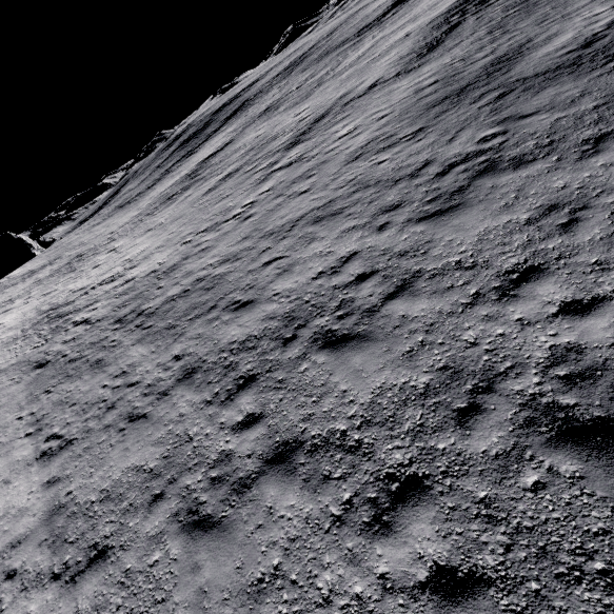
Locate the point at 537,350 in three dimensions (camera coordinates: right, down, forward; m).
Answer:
(3.32, 0.63, 4.89)

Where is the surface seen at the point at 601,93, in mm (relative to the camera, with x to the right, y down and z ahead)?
(7131, -5169, 8403)

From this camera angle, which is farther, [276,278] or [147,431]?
[276,278]

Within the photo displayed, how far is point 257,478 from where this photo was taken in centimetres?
568

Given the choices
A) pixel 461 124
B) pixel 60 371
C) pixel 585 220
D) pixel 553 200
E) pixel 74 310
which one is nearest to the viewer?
pixel 585 220

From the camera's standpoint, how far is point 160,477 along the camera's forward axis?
6689 mm

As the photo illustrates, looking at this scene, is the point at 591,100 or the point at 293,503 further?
the point at 591,100

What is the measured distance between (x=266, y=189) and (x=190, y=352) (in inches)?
432

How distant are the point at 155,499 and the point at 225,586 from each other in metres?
2.45

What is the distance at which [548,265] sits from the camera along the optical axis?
19.0ft

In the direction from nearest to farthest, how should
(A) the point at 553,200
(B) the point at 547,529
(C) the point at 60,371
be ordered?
1. (B) the point at 547,529
2. (A) the point at 553,200
3. (C) the point at 60,371

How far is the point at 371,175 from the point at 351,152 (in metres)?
3.44

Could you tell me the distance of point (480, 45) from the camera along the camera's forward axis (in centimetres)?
1539

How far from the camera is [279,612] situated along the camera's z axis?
4.18 meters

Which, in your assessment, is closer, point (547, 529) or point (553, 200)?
point (547, 529)

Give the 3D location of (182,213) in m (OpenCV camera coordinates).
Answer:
(-9.24, -6.92, 25.00)

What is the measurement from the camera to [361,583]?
4005mm

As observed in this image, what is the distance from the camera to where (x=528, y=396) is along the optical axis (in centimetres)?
454

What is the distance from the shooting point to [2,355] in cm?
1800

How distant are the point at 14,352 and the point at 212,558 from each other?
62.0 ft

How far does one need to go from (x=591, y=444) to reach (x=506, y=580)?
1.79 m

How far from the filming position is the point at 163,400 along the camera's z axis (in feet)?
28.0

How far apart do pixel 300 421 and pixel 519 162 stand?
7.80 m
